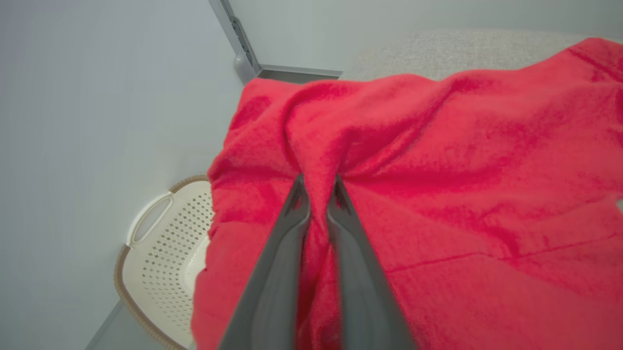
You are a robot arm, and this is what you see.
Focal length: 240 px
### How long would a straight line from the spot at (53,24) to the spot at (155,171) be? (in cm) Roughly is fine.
27 centimeters.

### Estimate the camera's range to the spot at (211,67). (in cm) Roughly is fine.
50 centimeters.

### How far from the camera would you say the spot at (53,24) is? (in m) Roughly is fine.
0.28 meters.

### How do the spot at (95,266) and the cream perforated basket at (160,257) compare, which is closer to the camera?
The spot at (95,266).

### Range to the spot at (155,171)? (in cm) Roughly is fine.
48 centimeters.

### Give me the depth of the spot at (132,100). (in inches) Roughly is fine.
15 inches.

